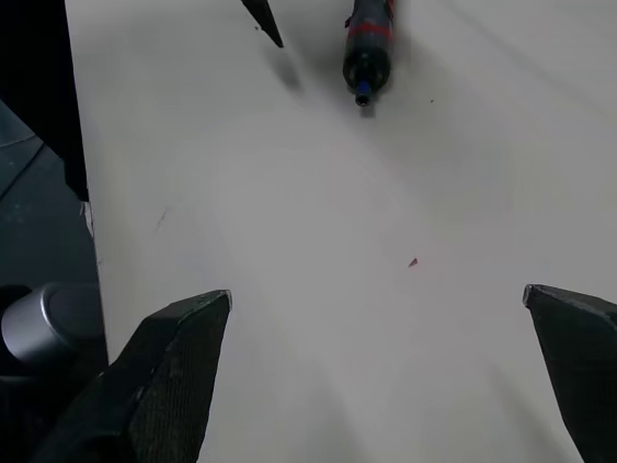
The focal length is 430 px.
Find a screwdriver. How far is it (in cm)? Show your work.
Pixel: (368, 44)
Edge pixels: (344, 51), (391, 54)
Apparent size = sqrt((391 - 344)^2 + (54 - 51)^2) = 47 px
True size ≈ 3.2 cm
Distance from the camera = focal length * true size / apparent size = 430 * 3.2 / 47 = 29.3 cm
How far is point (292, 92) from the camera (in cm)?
31.4
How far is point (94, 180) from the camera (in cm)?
28.9
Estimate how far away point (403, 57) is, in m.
0.324
